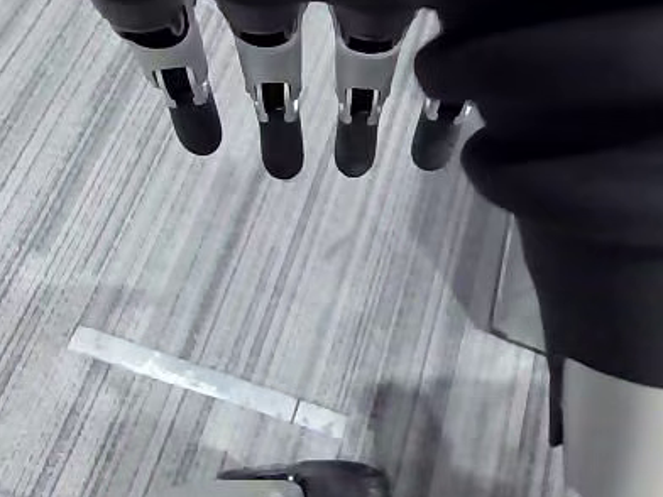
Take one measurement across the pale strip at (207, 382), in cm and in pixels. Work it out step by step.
Physical size ≈ 30.2 cm
Edge pixels: (72, 337), (343, 428)
Apparent size = √((343 − 72)² + (428 − 337)²) = 286 px
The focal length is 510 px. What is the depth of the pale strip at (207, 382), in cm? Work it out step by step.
Depth = focal length × physical size ÷ apparent size = 510 × 30.2 ÷ 286 = 53.9 cm
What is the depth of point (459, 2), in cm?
5.4
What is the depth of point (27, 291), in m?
0.54
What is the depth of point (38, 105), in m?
0.61
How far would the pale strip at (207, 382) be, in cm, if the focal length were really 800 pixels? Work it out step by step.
Depth = focal length × physical size ÷ apparent size = 800 × 30.2 ÷ 286 = 84.5 cm
